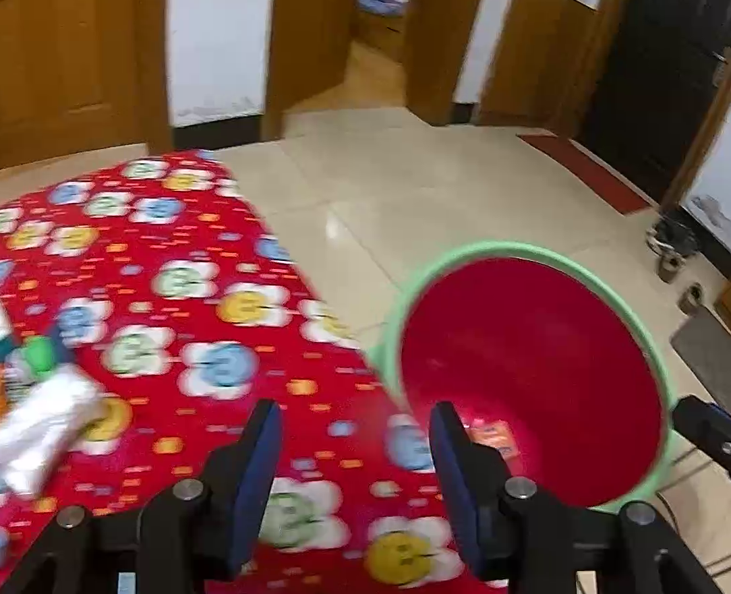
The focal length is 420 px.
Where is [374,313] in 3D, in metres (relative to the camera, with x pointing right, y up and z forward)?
(0.022, -0.041, 1.015)

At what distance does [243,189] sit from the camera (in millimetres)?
1296

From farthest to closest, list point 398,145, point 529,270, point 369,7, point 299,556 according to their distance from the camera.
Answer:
1. point 369,7
2. point 398,145
3. point 529,270
4. point 299,556

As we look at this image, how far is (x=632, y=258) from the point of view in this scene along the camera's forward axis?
1446 mm

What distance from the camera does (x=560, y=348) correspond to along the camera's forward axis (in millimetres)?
384

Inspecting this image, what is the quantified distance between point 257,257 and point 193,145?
1.368 m

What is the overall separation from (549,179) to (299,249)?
1.309 m

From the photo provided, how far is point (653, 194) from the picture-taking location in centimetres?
194.8

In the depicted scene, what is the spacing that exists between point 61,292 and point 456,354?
0.357 meters

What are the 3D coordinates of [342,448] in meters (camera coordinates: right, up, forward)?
(-0.011, -0.072, 0.187)

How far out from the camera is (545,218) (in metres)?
1.504

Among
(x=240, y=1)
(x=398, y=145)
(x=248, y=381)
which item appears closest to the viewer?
(x=248, y=381)

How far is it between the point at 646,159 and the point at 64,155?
9.712 feet

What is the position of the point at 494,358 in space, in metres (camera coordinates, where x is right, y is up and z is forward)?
(0.138, -0.065, 0.427)

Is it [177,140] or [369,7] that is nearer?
[177,140]

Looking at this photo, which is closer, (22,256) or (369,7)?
(22,256)

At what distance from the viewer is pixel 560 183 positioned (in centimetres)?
177.4

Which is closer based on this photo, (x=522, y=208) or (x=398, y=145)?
(x=522, y=208)

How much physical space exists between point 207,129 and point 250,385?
1444mm

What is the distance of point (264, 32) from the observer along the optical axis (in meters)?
1.203

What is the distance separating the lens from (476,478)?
8.2cm

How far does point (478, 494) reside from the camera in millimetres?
77

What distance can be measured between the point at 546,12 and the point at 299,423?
232.5 cm
